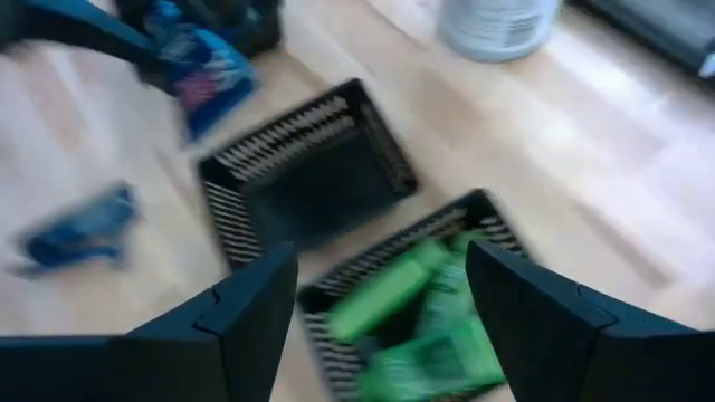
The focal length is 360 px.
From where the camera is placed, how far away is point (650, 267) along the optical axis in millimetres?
269

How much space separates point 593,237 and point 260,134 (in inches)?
10.96

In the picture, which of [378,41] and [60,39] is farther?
[378,41]

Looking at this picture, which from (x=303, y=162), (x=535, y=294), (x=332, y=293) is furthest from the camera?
(x=303, y=162)

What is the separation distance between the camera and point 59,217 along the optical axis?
0.36 metres

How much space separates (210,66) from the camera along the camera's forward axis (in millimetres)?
170

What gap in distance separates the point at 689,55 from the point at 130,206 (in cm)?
51.4

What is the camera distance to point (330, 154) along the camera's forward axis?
335 mm

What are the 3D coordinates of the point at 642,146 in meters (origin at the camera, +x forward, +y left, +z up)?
(0.297, -0.236, 0.046)

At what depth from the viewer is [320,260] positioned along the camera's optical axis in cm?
30.9

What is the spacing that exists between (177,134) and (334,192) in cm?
18.3

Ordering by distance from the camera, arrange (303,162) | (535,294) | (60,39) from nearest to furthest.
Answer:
(535,294)
(60,39)
(303,162)

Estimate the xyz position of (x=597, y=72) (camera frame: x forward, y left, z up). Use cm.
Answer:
(32.2, -21.5, 11.7)

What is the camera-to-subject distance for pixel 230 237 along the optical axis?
0.946 ft

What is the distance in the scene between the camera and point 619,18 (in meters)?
0.32

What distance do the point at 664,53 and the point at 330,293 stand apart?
34.6cm

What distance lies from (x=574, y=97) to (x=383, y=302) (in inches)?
9.71

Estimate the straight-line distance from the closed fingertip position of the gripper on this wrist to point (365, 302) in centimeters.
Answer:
15.5

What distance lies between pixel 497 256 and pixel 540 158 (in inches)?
9.72

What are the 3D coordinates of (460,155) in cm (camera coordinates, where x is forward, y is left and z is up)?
(31.8, -9.1, 4.1)

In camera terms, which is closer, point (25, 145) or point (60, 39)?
point (60, 39)

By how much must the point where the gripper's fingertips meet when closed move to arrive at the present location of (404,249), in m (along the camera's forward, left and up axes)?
(0.155, -0.024, -0.016)

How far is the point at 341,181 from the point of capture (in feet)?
1.07

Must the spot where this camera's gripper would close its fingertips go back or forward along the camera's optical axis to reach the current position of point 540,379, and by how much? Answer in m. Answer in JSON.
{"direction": "back", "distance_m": 0.031}

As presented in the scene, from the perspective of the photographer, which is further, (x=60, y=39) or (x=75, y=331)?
(x=75, y=331)

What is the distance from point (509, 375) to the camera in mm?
90

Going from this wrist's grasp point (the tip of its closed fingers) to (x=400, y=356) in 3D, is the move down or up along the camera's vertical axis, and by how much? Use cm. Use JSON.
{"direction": "down", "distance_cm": 8.0}
